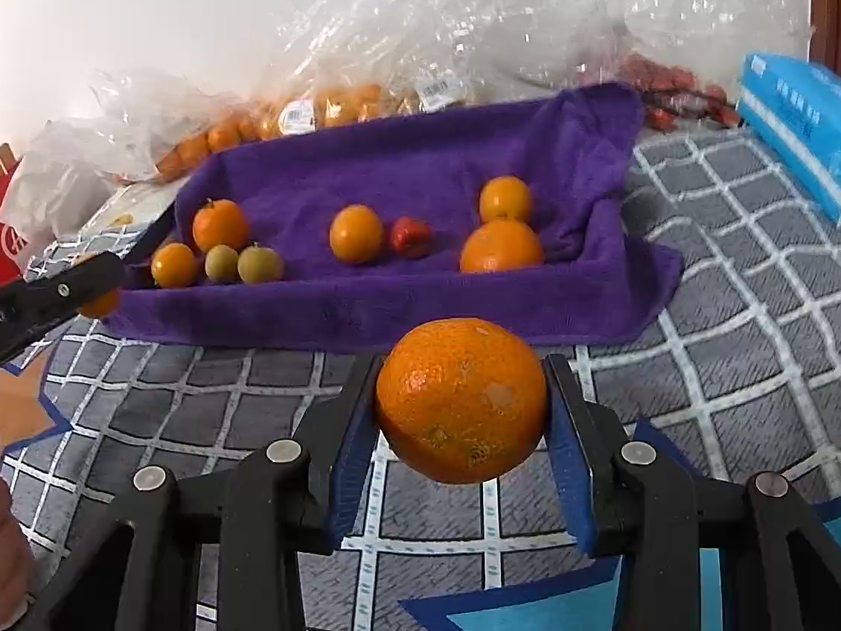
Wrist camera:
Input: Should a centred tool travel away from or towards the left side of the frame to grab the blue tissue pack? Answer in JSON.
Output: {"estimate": "away from"}
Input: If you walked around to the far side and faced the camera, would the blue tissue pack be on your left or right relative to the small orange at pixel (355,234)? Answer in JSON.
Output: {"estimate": "left"}
